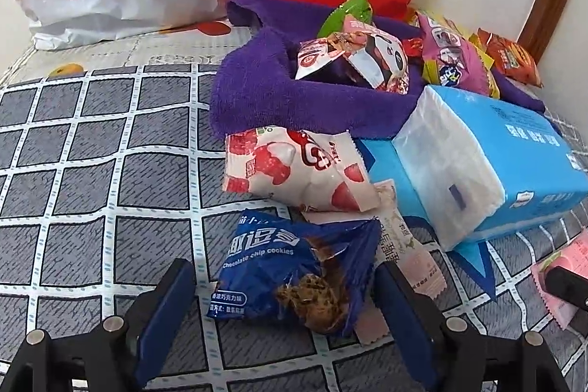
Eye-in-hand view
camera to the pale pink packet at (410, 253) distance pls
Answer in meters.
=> 0.120m
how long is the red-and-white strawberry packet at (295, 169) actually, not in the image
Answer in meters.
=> 0.069m
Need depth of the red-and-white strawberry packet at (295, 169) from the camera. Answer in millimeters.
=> 132mm
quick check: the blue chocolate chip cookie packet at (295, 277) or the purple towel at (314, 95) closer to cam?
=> the blue chocolate chip cookie packet
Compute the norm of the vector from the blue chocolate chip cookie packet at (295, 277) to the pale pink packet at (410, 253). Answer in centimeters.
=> 5.4cm
